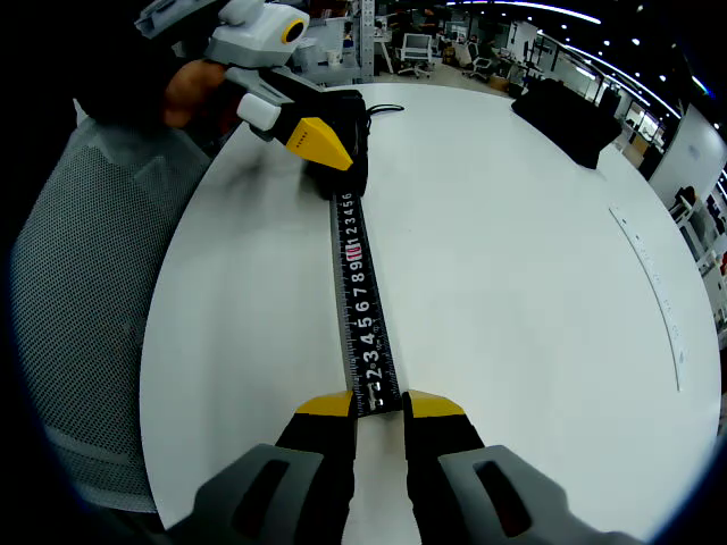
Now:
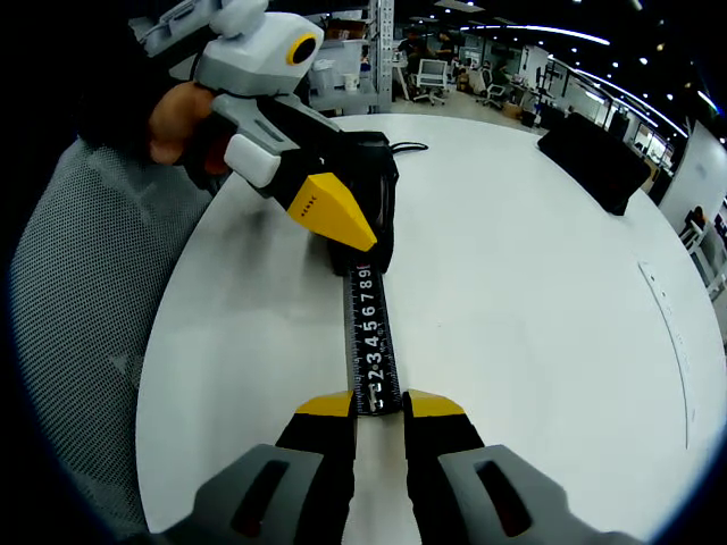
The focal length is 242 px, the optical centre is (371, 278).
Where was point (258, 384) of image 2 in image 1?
[257, 293]
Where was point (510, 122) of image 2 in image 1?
[495, 92]
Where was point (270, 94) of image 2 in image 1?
[268, 66]
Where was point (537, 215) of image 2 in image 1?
[505, 161]
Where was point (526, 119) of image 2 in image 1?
[513, 91]
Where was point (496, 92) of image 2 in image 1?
[483, 65]
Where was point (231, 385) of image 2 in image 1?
[233, 298]
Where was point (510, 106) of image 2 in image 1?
[497, 78]
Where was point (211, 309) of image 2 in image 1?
[215, 243]
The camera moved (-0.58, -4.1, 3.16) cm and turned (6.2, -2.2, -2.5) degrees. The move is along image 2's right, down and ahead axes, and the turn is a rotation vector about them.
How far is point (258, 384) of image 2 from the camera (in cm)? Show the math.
In image 1: (257, 293)
Lens distortion: too large to triangulate
Depth ≈ 12.7 cm
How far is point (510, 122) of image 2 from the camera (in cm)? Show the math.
In image 1: (495, 92)
Lens distortion: too large to triangulate
Depth ≈ 293.2 cm
